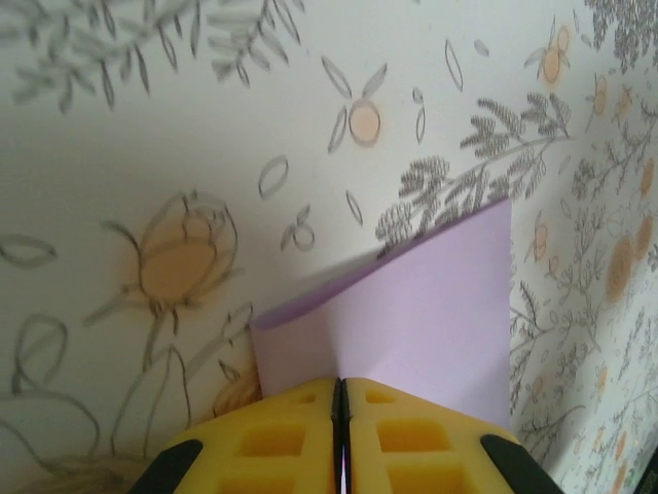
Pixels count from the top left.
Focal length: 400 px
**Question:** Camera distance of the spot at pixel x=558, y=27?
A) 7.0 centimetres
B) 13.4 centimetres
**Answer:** B) 13.4 centimetres

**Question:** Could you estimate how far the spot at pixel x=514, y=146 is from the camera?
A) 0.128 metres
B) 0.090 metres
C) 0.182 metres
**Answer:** A) 0.128 metres

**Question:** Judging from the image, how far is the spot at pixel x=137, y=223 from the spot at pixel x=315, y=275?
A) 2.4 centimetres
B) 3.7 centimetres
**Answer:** B) 3.7 centimetres

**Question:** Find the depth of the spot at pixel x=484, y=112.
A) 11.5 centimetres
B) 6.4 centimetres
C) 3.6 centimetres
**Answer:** A) 11.5 centimetres

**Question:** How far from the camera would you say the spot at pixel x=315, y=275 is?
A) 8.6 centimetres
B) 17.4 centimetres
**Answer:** A) 8.6 centimetres

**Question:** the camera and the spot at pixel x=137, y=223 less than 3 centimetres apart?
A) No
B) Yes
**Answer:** A) No

